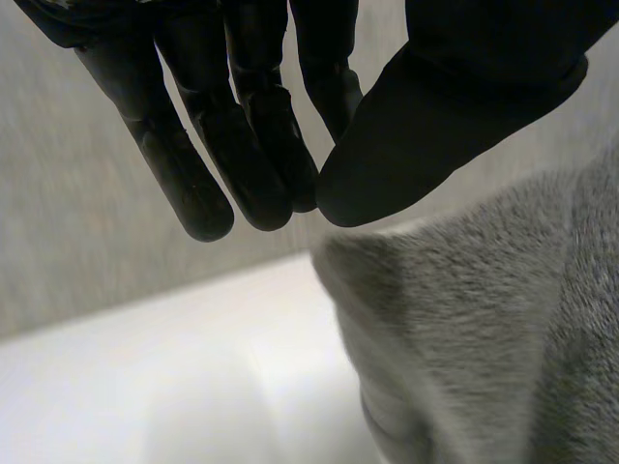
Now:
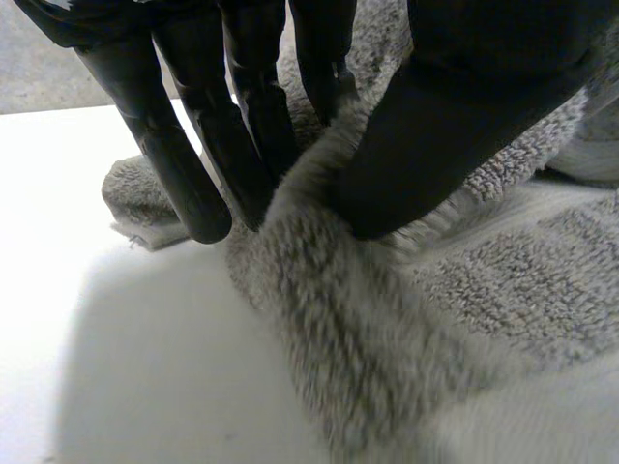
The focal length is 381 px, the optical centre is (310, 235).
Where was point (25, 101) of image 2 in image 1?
[227, 268]
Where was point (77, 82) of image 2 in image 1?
[262, 247]
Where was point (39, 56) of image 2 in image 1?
[238, 234]
